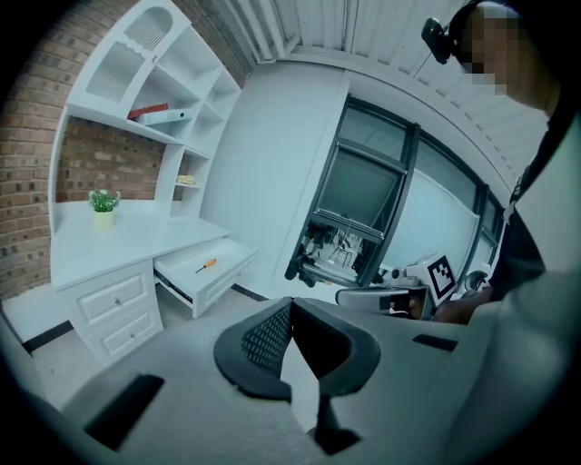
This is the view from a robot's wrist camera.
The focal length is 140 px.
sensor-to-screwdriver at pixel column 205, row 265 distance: 68.1 cm
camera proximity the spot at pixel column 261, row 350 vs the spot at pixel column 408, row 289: the spot at pixel column 261, row 350
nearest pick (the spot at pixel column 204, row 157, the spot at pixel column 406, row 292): the spot at pixel column 406, row 292
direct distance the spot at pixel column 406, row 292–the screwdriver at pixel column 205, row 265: 83.7 cm
